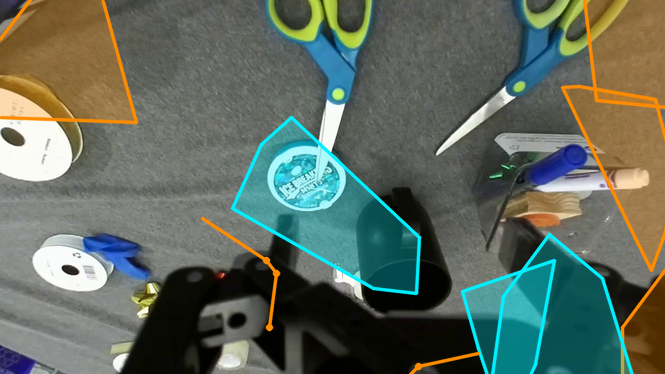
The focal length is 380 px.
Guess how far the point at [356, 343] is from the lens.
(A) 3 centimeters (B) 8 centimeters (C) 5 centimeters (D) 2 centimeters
(B)
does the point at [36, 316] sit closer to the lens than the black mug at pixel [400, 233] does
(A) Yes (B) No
(B)
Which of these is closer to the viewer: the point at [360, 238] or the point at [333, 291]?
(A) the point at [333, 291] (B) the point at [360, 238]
(A)
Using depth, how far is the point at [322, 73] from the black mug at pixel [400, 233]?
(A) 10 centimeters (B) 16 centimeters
(B)
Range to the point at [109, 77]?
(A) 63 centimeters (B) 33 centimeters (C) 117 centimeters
(B)
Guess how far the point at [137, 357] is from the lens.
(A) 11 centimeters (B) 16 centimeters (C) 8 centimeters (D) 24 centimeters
(C)
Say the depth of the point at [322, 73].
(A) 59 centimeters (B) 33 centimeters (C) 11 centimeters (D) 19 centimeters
(B)
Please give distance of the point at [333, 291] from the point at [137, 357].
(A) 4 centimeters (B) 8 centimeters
(A)
